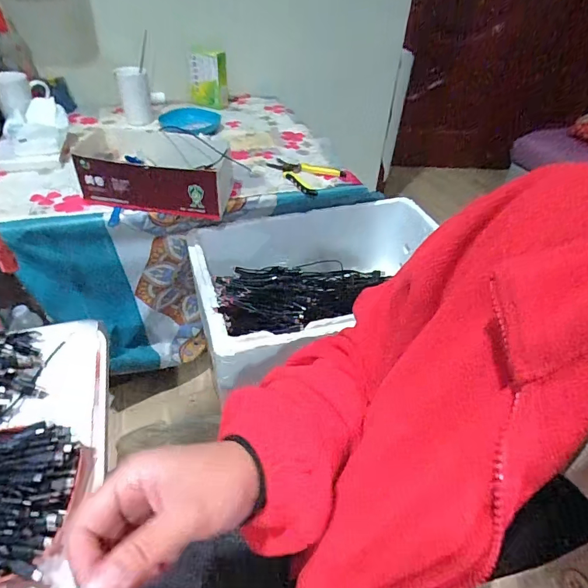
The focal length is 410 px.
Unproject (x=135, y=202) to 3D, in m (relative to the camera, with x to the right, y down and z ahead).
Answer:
(-0.282, -0.163, 0.733)

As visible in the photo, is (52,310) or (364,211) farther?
(364,211)

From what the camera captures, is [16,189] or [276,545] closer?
[276,545]

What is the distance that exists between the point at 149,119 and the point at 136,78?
0.324 ft

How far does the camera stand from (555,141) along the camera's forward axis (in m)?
1.598

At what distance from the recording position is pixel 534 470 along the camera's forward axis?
0.172 m

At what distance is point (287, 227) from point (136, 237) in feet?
1.015

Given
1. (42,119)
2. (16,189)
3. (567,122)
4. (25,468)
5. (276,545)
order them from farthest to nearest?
(567,122) > (42,119) > (16,189) > (25,468) > (276,545)

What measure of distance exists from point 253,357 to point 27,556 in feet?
1.229

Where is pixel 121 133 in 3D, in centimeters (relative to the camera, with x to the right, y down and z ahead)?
(-31.5, -29.3, 75.7)

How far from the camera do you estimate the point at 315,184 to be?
88.2 centimetres

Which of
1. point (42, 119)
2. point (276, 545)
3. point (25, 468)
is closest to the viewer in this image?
point (276, 545)

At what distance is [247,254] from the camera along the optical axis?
2.977 feet

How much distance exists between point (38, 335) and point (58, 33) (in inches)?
34.14

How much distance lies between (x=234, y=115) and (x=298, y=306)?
0.642 meters

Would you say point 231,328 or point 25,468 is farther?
point 231,328

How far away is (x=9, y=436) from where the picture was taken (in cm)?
39.7

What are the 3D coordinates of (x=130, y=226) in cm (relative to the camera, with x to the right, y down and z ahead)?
(-29.7, -12.3, 75.2)

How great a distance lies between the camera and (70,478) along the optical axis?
373mm

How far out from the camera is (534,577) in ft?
0.618

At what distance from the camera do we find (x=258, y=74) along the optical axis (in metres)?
1.046

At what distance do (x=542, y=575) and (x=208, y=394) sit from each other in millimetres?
960

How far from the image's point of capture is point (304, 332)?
26.26 inches
